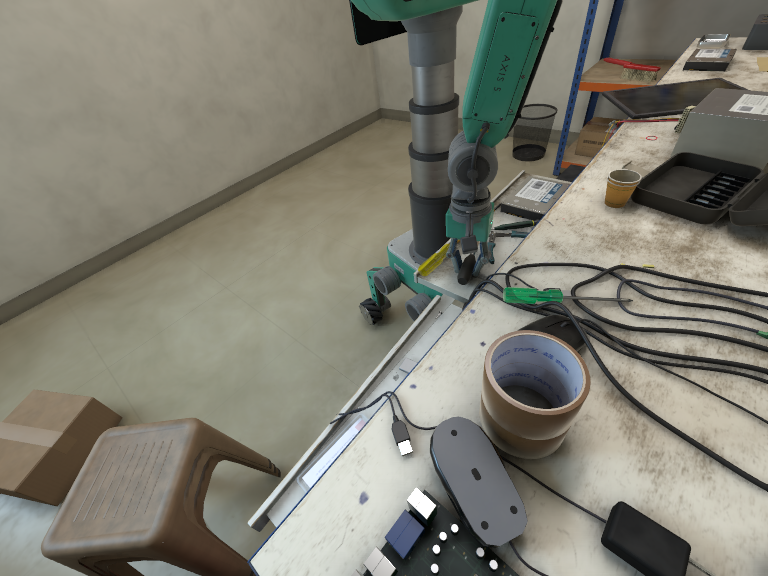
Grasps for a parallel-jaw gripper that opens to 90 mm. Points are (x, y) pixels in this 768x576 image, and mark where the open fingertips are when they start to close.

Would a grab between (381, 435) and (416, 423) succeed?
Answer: Yes

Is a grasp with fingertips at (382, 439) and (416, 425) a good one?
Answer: Yes

